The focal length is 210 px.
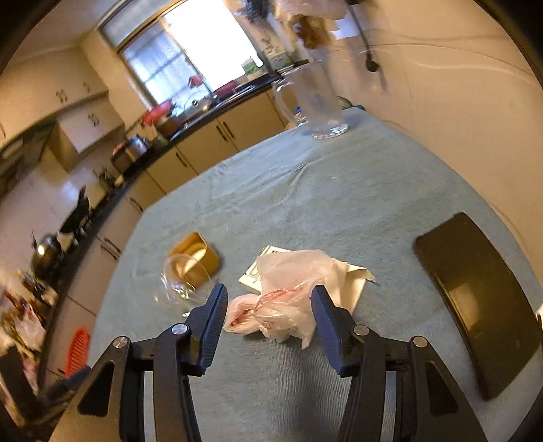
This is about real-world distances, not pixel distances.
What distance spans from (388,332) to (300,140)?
392 mm

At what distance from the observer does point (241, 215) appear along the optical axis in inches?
12.60

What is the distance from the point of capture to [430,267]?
0.440ft

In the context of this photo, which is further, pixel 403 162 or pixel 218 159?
pixel 218 159

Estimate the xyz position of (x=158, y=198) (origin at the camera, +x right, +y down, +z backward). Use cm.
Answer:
(-87.7, -29.1, -149.0)

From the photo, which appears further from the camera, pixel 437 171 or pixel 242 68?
pixel 242 68

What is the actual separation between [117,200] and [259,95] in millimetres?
1148

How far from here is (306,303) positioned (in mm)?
129

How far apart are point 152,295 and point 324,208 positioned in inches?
11.48

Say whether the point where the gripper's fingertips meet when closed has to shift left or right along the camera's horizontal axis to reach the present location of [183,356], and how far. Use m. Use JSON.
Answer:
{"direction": "left", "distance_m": 0.033}

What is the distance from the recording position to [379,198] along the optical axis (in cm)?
21.6

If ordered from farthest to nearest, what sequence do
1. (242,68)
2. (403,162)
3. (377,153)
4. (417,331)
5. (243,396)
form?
(242,68), (377,153), (403,162), (243,396), (417,331)

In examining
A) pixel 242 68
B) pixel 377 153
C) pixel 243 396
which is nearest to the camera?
pixel 243 396

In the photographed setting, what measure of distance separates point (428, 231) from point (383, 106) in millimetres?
564

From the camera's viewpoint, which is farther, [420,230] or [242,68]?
[242,68]

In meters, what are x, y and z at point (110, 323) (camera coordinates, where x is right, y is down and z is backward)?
(-0.313, 0.177, -0.299)

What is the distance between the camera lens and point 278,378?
142 millimetres

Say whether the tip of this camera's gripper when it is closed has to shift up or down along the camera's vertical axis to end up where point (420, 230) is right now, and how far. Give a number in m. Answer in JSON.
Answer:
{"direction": "up", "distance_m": 0.041}

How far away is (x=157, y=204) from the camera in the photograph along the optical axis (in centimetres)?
59.1

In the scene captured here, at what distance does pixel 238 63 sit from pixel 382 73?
1558 millimetres

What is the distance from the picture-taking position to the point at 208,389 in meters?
0.16

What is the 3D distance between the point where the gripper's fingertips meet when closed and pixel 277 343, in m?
0.07

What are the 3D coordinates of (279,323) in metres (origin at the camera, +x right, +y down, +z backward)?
(0.007, 0.058, -0.127)

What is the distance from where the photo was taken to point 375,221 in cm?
20.0

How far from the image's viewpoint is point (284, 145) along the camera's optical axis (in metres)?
0.42

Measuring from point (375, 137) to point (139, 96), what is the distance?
2136 millimetres

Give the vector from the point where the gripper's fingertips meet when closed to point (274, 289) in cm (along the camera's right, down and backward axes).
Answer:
(0.4, 0.0, -0.8)
